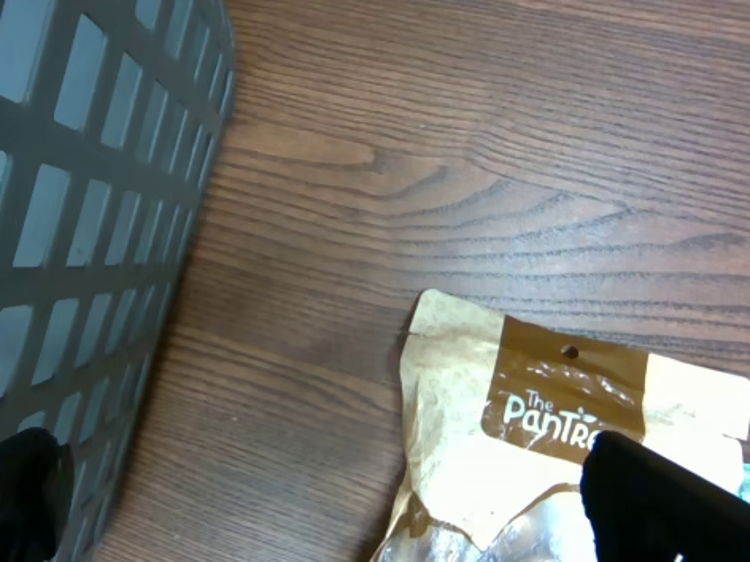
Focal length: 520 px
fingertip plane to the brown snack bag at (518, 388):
12 cm.
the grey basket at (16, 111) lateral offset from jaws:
Left 6 cm.
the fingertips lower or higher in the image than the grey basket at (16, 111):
Lower.
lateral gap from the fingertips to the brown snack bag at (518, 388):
Right 10 cm.
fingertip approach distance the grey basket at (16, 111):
5 cm.
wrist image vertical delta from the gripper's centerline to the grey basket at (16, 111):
Up 6 cm.
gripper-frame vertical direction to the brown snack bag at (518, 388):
Down.
